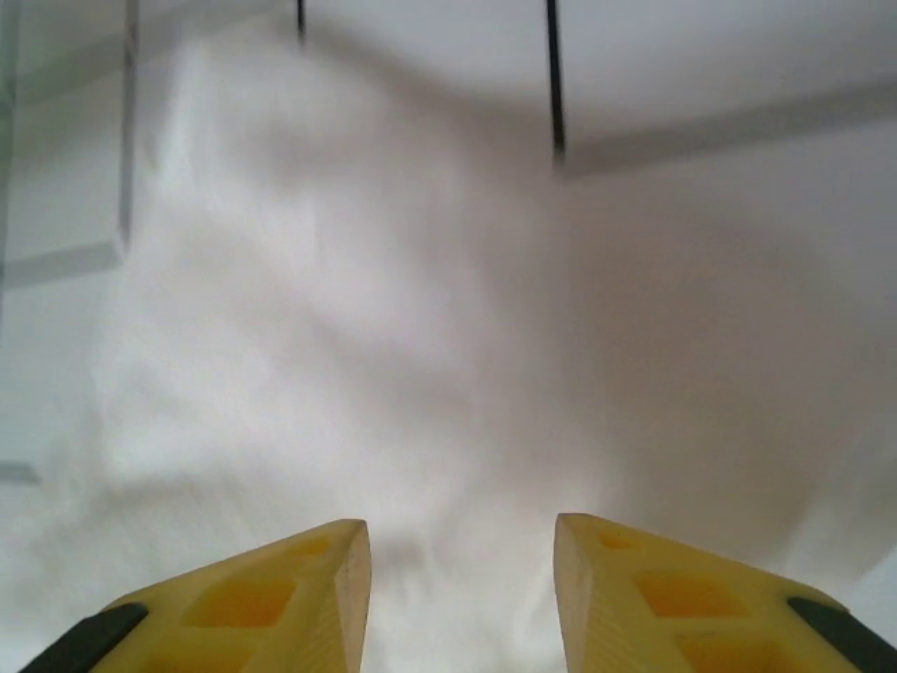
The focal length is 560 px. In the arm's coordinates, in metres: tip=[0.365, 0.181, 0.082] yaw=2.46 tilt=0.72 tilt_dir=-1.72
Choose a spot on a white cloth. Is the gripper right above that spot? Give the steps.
White cloth: pixel (422, 281)
Spot straight below the gripper: (564, 492)
Offset right in the picture ≈ -0.043 m
Offset up in the picture ≈ 0.068 m
Picture right, in the arm's axes = (cos(yaw), sin(yaw)) = (cos(2.46), sin(2.46)) = (-0.777, 0.630)
Picture up, in the arm's axes = (-sin(yaw), cos(yaw)) = (-0.630, -0.777)
Move = offset right * picture right + offset up * picture up = -0.043 * (-0.777, 0.630) + 0.068 * (-0.630, -0.777) = (-0.009, -0.080) m
Goal = tip + move = (0.365, 0.181) + (-0.009, -0.080) = (0.356, 0.101) m
Distance to move = sqrt((-0.009)^2 + (-0.080)^2) = 0.081 m
Lined up (within 0.02 m)? 0.081 >= 0.02, so no
